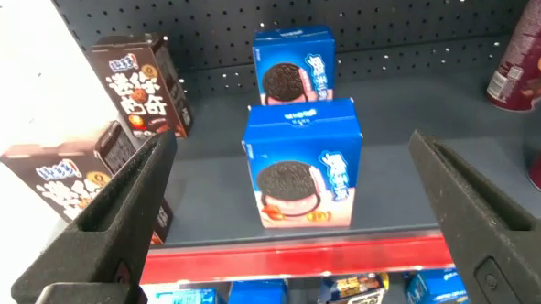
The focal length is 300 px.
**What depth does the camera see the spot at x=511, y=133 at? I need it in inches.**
Roughly 15.7 inches.

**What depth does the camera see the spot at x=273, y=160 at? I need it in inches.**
Roughly 9.9 inches.

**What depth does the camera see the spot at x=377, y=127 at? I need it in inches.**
Roughly 17.2 inches.

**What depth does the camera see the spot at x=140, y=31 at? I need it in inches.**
Roughly 19.0 inches.

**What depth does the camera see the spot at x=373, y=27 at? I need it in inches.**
Roughly 18.9 inches.

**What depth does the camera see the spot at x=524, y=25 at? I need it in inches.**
Roughly 14.7 inches.

